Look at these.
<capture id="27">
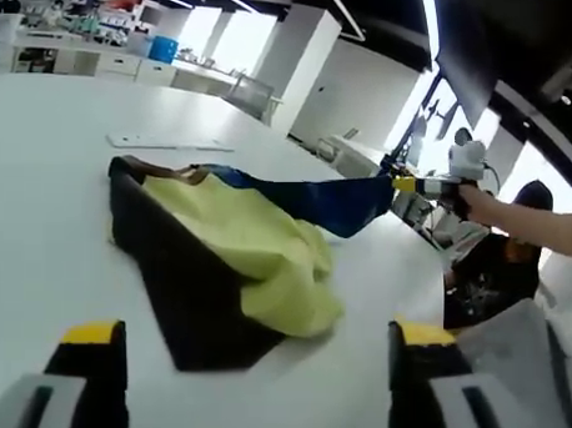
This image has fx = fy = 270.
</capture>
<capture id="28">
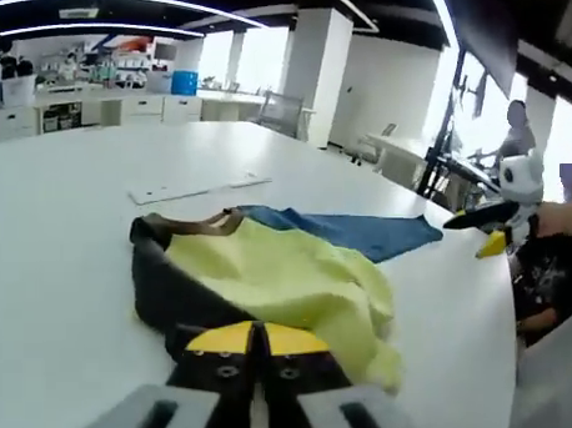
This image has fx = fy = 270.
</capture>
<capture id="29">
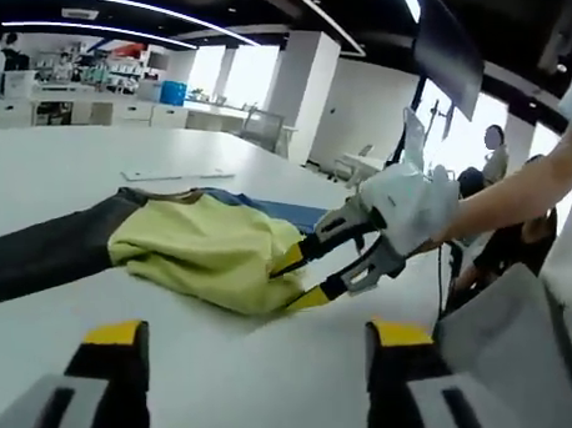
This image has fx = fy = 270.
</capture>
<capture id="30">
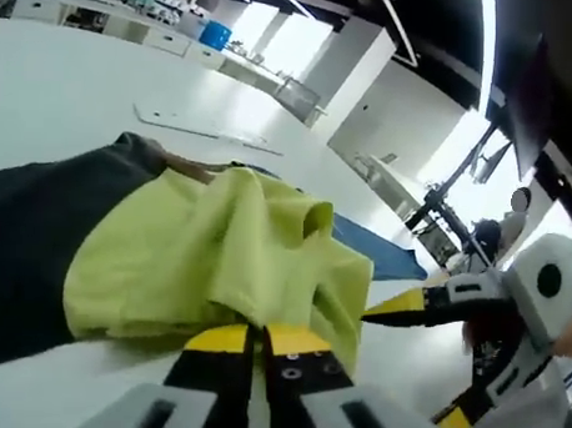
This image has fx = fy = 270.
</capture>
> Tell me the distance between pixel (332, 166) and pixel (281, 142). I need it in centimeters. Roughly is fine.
About 20 cm.
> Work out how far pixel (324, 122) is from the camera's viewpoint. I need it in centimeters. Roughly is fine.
About 446 cm.
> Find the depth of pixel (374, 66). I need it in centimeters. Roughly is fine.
About 408 cm.
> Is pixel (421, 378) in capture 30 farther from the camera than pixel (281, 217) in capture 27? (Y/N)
N.
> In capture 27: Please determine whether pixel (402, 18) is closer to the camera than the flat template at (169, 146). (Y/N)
N.
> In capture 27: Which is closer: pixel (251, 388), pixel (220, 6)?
Pixel (251, 388).
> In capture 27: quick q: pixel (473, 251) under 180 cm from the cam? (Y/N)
Y.
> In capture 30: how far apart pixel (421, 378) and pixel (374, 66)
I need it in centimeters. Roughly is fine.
About 503 cm.
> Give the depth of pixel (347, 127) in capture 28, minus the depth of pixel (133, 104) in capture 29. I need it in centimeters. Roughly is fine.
315 cm.
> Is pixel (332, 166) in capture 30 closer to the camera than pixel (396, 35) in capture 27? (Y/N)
Y.
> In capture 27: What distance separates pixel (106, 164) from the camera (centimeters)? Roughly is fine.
About 30 cm.
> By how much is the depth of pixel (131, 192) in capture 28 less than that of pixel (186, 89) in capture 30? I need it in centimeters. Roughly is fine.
10 cm.
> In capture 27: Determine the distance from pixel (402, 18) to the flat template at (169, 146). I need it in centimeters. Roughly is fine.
About 427 cm.
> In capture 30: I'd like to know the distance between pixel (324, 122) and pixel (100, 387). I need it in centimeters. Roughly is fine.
About 477 cm.
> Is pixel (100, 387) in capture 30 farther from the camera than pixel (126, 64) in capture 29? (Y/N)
N.
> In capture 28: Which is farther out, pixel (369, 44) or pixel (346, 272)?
Pixel (369, 44).
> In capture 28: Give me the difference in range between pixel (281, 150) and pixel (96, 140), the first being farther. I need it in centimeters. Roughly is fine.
About 25 cm.
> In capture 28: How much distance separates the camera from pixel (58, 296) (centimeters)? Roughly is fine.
About 17 cm.
